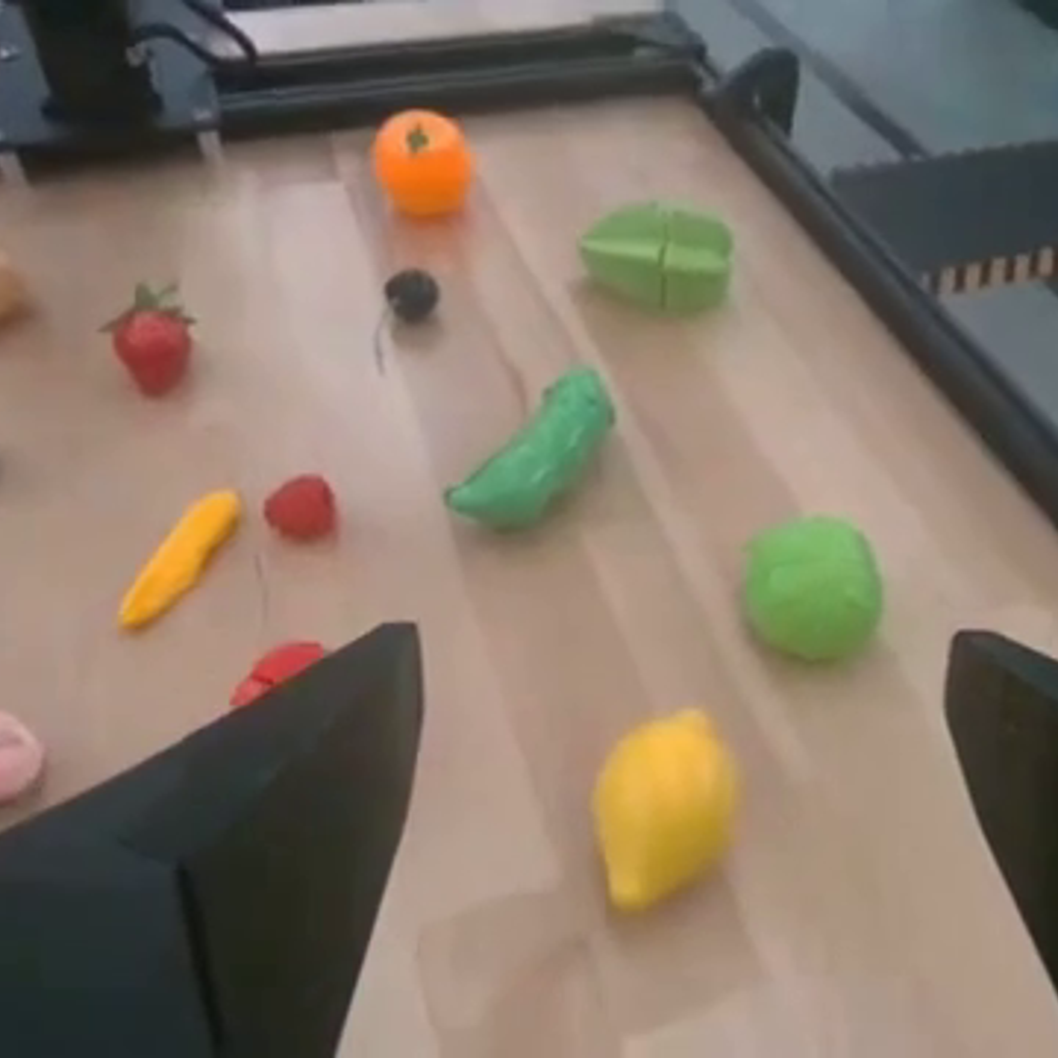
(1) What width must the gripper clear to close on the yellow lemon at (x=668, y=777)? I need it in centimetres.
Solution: roughly 4.2 cm
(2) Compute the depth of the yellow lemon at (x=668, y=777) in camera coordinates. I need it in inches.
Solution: roughly 10.7 in
